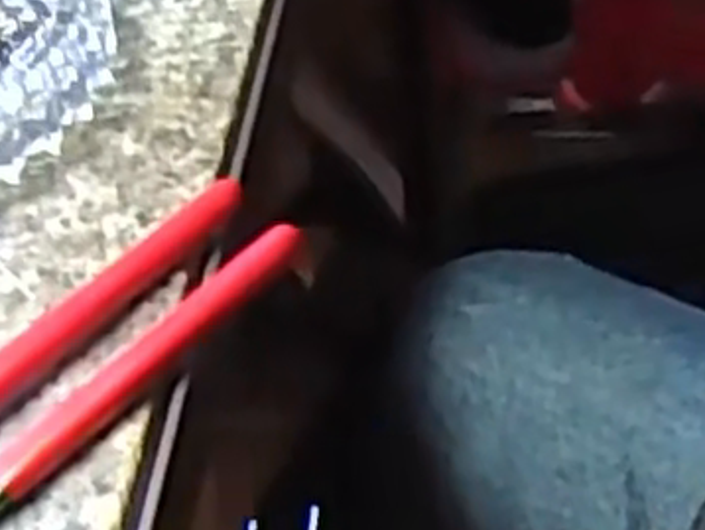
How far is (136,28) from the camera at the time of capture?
457mm

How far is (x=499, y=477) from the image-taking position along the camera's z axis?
0.513 meters

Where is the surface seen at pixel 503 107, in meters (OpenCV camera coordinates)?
(0.165, -0.173, 1.459)

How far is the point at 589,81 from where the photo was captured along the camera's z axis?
146.1 cm

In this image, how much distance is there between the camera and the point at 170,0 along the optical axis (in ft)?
1.528

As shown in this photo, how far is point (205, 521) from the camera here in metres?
1.189

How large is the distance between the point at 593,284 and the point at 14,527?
278 mm

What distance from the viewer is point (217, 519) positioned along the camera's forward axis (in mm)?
1189

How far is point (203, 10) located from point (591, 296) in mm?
191

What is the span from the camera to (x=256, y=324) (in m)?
1.193

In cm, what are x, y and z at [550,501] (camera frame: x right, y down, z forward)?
(7.3, 8.7, 50.0)

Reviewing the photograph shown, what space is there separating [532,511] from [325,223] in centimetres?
71.3

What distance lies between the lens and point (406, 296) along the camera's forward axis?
1236 millimetres

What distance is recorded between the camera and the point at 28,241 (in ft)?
1.315

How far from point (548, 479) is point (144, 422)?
0.641 feet

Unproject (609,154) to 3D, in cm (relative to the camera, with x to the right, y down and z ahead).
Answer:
(28.7, -12.4, 149.6)

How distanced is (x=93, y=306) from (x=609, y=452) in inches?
8.25
